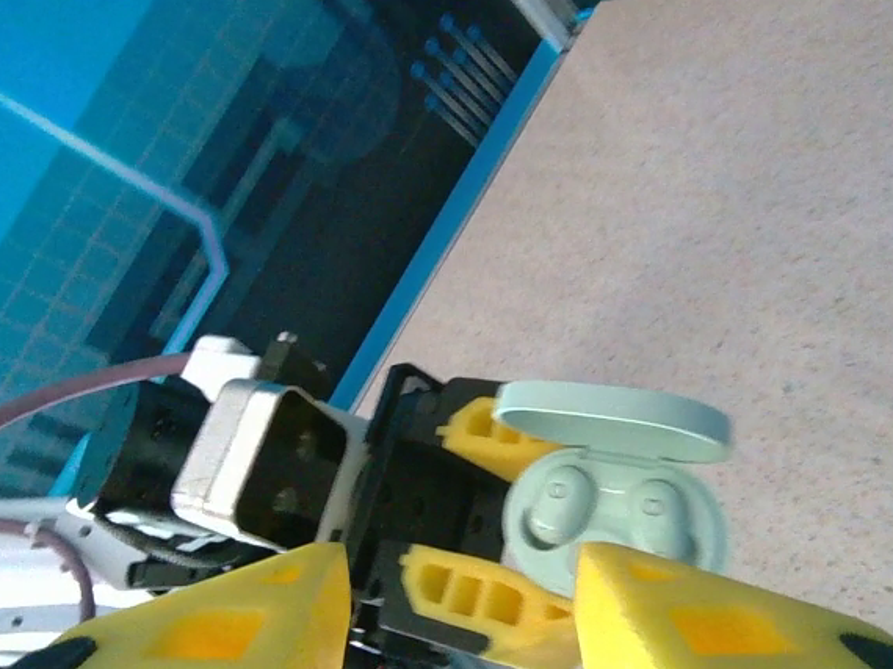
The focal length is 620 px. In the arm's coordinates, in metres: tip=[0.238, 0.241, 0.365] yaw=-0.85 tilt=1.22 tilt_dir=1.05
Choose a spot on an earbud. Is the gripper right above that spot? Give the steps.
Earbud: pixel (552, 513)
Going straight down, the gripper lands: below the picture
Error right in the picture ~ -0.026 m
Error up in the picture ~ 0.036 m
Picture right, in the arm's axes = (cos(yaw), sin(yaw)) = (cos(-0.85), sin(-0.85)) = (0.660, -0.751)
Picture up, in the arm's axes = (-sin(yaw), cos(yaw)) = (0.751, 0.660)
Move = error right * picture right + error up * picture up = -0.026 * (0.660, -0.751) + 0.036 * (0.751, 0.660) = (0.010, 0.043) m
Goal = tip + move = (0.238, 0.241) + (0.010, 0.043) = (0.248, 0.284) m
Distance to move = sqrt(0.010**2 + 0.043**2) = 0.044 m
Lined up (within 0.02 m)? 0.044 >= 0.02, so no
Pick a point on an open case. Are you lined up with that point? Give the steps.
Open case: pixel (622, 516)
Going straight down, the gripper lands: below the picture
Error right in the picture ~ -0.008 m
Error up in the picture ~ 0.031 m
Picture right, in the arm's axes = (cos(yaw), sin(yaw)) = (cos(-0.85), sin(-0.85)) = (0.660, -0.751)
Picture up, in the arm's axes = (-sin(yaw), cos(yaw)) = (0.751, 0.660)
Move = error right * picture right + error up * picture up = -0.008 * (0.660, -0.751) + 0.031 * (0.751, 0.660) = (0.018, 0.026) m
Goal = tip + move = (0.238, 0.241) + (0.018, 0.026) = (0.256, 0.267) m
Distance to move = sqrt(0.018**2 + 0.026**2) = 0.032 m
Lined up (within 0.02 m)? 0.032 >= 0.02, so no
